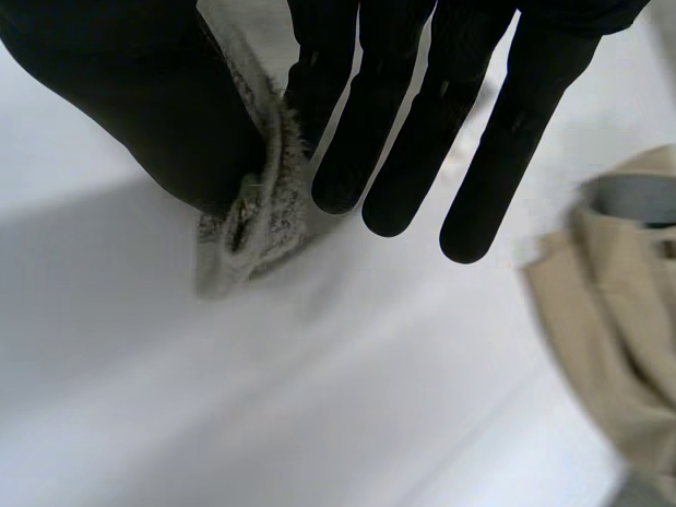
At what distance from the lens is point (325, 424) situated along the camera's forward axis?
0.23 meters

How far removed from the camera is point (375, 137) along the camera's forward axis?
12.9cm

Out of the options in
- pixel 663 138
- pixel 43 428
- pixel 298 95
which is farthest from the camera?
pixel 663 138

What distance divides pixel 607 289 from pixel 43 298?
1.190ft

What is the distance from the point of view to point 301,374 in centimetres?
23.2

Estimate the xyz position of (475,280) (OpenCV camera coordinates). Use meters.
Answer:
(0.098, 0.019, 0.308)

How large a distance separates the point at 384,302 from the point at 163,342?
130mm

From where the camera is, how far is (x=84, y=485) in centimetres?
18.0

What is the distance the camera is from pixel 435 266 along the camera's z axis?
290 millimetres

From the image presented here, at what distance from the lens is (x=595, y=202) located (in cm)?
37.7

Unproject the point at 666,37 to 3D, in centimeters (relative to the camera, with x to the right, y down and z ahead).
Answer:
(41.9, -27.5, 54.6)

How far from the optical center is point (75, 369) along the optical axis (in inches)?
7.22

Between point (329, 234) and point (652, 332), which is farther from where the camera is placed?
point (652, 332)

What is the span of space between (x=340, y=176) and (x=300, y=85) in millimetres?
28

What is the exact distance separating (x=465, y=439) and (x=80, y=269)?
0.24m

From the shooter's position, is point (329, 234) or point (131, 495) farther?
point (329, 234)

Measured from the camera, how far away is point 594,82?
44.5 cm

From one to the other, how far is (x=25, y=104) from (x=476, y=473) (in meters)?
0.32

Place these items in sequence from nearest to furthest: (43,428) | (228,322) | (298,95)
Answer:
(298,95), (43,428), (228,322)

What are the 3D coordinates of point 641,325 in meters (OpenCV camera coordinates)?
(0.231, 0.054, 0.328)

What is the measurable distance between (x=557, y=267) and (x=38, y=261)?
0.34m

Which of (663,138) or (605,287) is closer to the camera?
(605,287)

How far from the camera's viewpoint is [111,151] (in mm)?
199
